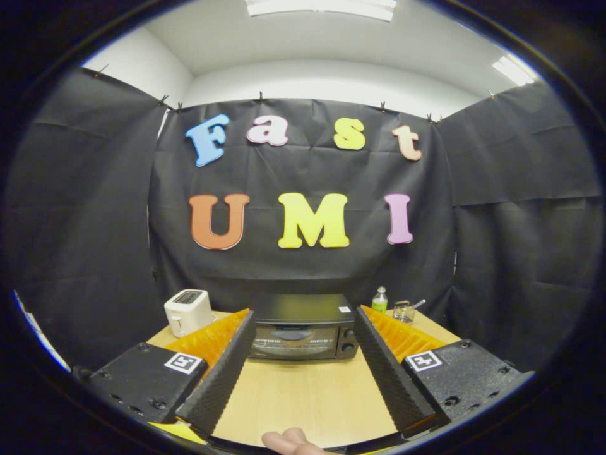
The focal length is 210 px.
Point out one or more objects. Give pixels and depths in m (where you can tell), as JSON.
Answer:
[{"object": "white pop-up toaster", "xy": [187, 311], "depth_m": 0.531}, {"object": "clear glass cup", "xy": [403, 311]}, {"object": "toaster oven", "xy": [303, 327], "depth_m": 0.459}, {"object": "small square black-and-white marker", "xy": [185, 363], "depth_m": 0.058}, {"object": "small green-tinted bottle", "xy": [379, 299], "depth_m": 0.692}, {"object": "worktop", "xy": [307, 394]}]

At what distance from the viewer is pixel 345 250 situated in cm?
98.1

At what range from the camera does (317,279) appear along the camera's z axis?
939 mm

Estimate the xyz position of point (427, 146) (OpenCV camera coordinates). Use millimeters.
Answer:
(808, -622, 1081)

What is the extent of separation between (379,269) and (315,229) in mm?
404

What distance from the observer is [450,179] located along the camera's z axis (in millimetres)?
1071

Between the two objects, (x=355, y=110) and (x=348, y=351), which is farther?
(x=355, y=110)

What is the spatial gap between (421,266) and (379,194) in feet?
1.74

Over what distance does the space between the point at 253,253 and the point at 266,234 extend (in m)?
0.12

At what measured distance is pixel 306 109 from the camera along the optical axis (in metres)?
1.04

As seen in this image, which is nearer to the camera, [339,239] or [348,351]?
[348,351]

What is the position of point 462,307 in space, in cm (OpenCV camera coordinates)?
(96.7, 54.1, 87.9)

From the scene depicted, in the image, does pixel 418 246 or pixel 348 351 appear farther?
pixel 418 246

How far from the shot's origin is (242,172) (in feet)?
3.21

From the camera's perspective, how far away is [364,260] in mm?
974

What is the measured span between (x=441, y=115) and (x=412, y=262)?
1355 millimetres

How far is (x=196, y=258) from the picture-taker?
2.951ft

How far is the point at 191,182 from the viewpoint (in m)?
0.95
